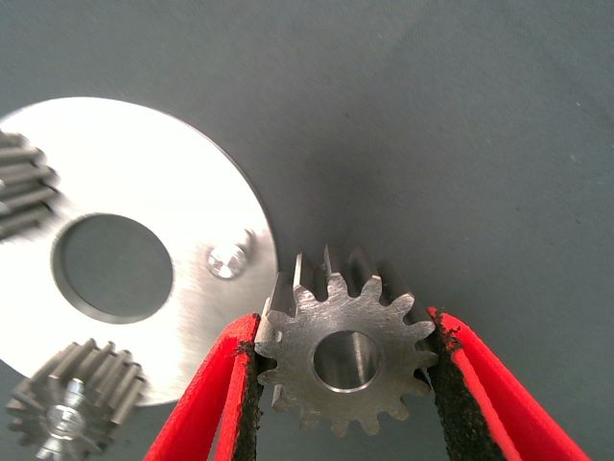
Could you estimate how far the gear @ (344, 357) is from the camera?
0.089 m
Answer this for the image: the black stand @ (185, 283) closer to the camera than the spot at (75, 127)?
not in view
